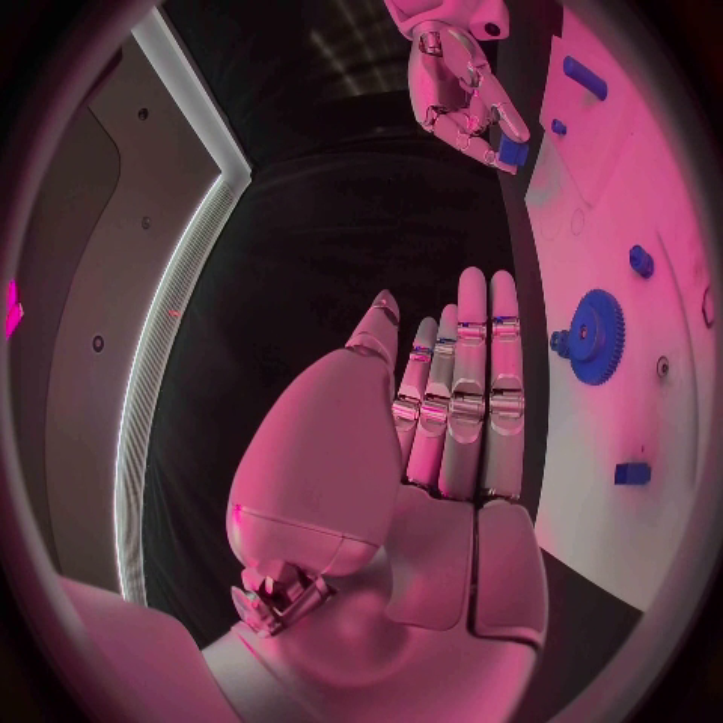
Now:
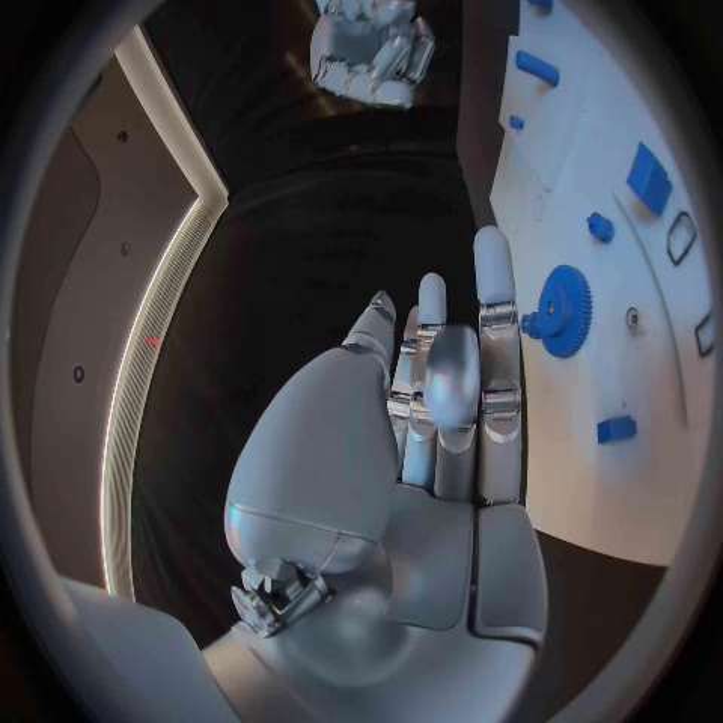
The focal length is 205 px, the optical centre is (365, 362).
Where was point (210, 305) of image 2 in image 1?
[231, 280]
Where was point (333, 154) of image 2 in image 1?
[360, 135]
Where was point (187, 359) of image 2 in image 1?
[206, 333]
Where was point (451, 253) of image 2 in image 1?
[478, 248]
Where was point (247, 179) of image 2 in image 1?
[272, 157]
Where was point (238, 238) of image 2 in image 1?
[261, 215]
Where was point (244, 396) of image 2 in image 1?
[262, 374]
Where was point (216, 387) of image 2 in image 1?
[234, 363]
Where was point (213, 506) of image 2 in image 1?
[225, 479]
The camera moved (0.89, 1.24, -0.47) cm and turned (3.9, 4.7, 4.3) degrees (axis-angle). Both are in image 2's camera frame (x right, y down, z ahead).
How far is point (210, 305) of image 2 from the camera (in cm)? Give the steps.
Match in image 1: (231, 280)
Lens distortion: too large to triangulate
Depth ≈ 86.4 cm
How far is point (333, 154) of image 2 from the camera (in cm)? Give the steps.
Match in image 1: (360, 135)
Lens distortion: too large to triangulate
Depth ≈ 105.8 cm
